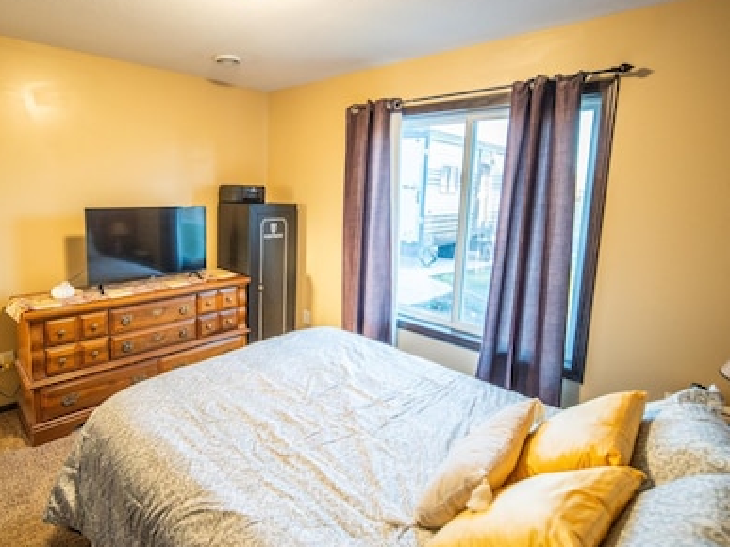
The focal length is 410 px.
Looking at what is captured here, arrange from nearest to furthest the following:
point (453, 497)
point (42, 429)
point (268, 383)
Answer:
point (453, 497)
point (268, 383)
point (42, 429)

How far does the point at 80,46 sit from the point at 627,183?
340 centimetres

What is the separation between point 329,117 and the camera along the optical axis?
3358 millimetres

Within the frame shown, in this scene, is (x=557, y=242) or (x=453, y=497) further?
(x=557, y=242)

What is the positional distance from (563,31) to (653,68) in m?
0.50

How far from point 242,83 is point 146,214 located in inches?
60.8

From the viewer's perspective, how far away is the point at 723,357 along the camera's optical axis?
2294 mm

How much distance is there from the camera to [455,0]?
2.01 m

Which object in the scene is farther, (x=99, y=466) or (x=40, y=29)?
(x=40, y=29)

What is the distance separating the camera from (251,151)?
3745 mm

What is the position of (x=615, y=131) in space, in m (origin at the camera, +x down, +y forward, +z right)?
(-0.77, 2.35, 1.25)

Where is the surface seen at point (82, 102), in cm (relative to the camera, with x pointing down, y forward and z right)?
(-123, 250, -205)

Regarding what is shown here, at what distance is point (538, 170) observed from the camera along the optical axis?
250 cm

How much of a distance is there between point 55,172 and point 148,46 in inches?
43.2

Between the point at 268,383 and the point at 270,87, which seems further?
the point at 270,87

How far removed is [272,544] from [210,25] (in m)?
2.45

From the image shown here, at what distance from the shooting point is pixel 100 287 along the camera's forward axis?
2.60 metres

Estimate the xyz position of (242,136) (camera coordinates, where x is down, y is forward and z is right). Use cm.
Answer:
(-132, 363, -121)

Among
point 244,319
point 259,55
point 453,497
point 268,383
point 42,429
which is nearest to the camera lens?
point 453,497

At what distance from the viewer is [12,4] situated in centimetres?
169

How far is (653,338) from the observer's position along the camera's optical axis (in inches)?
95.5

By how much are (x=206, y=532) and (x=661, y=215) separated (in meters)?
2.44

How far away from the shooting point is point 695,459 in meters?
1.30
